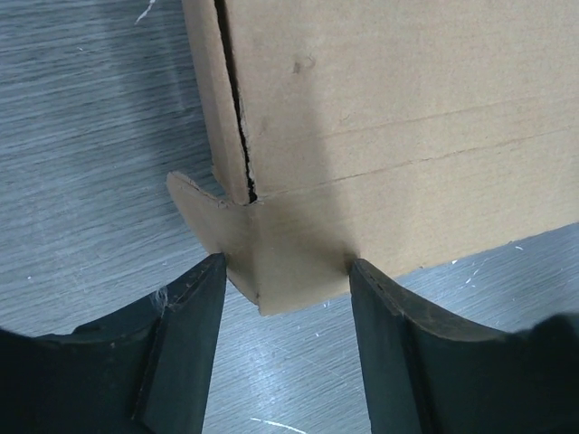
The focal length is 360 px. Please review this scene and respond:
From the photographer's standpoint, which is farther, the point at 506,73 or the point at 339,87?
the point at 506,73

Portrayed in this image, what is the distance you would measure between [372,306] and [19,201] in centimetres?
14.8

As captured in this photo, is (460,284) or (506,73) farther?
(460,284)

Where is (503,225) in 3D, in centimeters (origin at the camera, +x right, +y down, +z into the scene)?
(10.0, 0.3, 16.4)

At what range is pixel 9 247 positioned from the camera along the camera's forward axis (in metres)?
0.151

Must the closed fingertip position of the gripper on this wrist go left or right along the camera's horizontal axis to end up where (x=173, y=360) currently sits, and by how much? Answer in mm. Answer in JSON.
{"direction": "left", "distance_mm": 26}

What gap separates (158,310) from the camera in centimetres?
8.7

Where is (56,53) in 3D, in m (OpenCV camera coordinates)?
(-0.090, -0.063, 0.134)

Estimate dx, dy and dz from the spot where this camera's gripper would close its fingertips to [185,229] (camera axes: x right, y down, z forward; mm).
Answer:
(-50, -12, 27)

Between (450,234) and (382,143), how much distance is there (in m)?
0.058

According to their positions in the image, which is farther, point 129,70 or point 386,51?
point 129,70

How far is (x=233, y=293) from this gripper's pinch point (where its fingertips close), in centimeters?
6.4

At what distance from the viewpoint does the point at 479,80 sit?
13.1 cm

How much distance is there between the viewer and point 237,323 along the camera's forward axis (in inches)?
8.16

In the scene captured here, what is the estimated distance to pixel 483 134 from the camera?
0.140 meters

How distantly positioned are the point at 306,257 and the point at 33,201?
0.118 meters

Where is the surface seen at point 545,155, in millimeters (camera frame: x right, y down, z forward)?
(114, -28, 156)

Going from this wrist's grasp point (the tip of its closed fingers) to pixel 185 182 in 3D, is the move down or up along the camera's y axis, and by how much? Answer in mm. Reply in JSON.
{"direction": "up", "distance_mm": 33}

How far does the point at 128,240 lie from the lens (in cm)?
16.8

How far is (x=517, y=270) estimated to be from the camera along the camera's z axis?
0.947 ft

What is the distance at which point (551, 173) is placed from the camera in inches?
6.35

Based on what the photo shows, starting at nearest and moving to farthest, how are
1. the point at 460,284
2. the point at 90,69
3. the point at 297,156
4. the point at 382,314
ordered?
the point at 382,314 → the point at 297,156 → the point at 90,69 → the point at 460,284

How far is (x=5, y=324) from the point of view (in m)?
0.161

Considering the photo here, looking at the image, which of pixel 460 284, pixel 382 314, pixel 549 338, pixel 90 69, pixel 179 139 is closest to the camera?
pixel 549 338

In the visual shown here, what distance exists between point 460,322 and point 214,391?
18.3 centimetres

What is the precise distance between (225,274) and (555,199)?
0.527 feet
